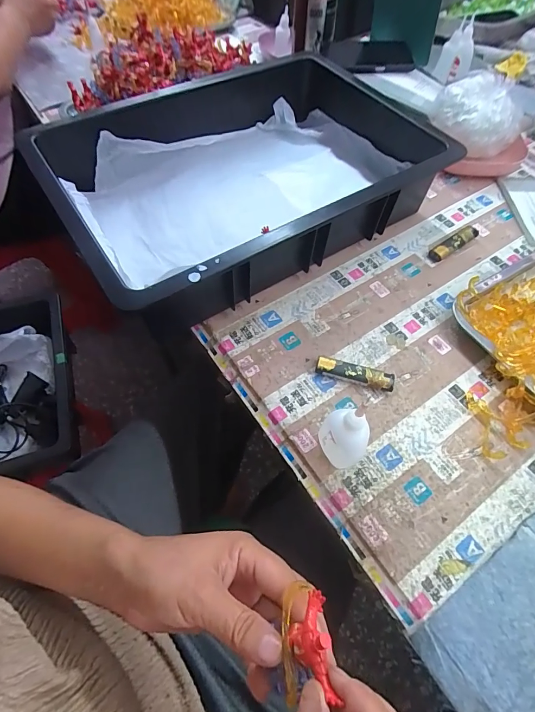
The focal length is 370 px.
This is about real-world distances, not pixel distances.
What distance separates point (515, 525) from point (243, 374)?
0.279 meters

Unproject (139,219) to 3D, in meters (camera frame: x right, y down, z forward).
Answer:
(-0.174, -0.186, 0.507)

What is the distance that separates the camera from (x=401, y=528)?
1.044 feet

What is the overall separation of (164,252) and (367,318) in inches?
10.54

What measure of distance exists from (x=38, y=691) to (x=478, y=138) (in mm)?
748

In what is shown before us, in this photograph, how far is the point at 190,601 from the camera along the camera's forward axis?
219 mm

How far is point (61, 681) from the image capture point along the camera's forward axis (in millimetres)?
251

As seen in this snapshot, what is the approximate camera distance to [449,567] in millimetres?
303

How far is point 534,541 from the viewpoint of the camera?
312mm

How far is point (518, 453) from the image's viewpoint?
1.148 ft

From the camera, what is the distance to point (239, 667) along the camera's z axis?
35.6 centimetres

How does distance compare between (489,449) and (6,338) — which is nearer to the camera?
(489,449)

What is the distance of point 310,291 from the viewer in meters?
0.444

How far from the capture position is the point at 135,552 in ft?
0.804

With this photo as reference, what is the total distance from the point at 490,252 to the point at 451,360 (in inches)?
7.31

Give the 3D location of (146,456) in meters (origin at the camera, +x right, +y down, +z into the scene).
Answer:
(-0.161, 0.134, 0.493)

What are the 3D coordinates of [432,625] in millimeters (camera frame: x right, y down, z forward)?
(125, 204, 282)

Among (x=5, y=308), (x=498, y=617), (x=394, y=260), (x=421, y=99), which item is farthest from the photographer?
(x=5, y=308)

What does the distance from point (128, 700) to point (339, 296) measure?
0.408 m

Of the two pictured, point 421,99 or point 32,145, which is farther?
point 421,99

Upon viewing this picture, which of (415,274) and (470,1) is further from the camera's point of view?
(470,1)

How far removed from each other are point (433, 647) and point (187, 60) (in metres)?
0.887

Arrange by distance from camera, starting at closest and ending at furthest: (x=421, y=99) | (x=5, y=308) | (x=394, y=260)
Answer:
1. (x=394, y=260)
2. (x=421, y=99)
3. (x=5, y=308)
